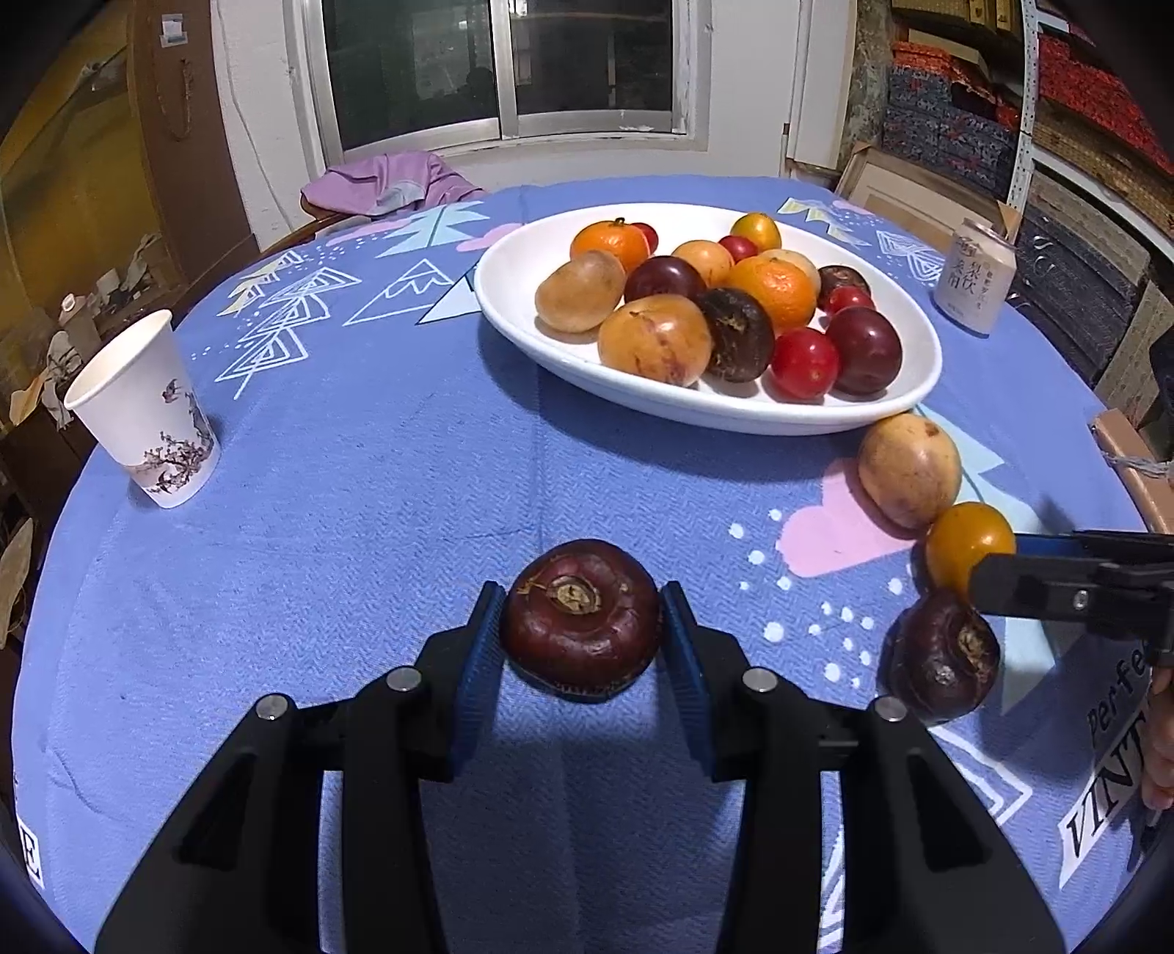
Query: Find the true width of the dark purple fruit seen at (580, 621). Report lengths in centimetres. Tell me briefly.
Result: I'd put it at 4.0 centimeters.
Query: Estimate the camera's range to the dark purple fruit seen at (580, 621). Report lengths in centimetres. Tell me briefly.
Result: About 10.5 centimeters from the camera.
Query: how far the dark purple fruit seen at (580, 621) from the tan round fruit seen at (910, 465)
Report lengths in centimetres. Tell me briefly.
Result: About 12.5 centimeters apart.
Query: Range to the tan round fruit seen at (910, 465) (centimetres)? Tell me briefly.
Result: It's roughly 12.8 centimeters from the lens.
